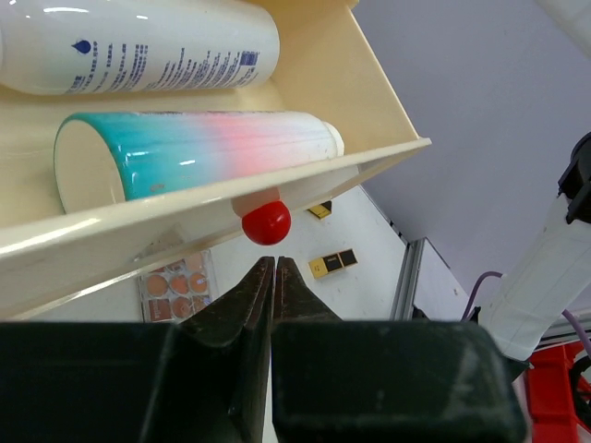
Compared with the spot now at the image centre, does the palette slip out of the picture later or earlier when the camera turns left?
A) earlier
B) later
B
With only the camera's flash lighting them and equally reflective surfaces, which should I tell someone will look dimmer, the small white bottle located at (65, 46) or the palette?
A) the small white bottle
B) the palette
B
If I'm looking into the lens and want the red knob moved next to the palette, do I move it to my right or left?
A) right
B) left
A
If the red knob had been mistakenly moved to exactly where the small white bottle located at (65, 46) is, which way would it need to go back in the image, left or right?
A) left
B) right
B
Judging by the camera image, is 'the gripper is not to the right of the small white bottle located at (65, 46)' false or true?
A) true
B) false
B
For an observer way out past the red knob and the palette, facing the camera, which would be the foreground object, the red knob or the palette?
A) the red knob
B) the palette
B
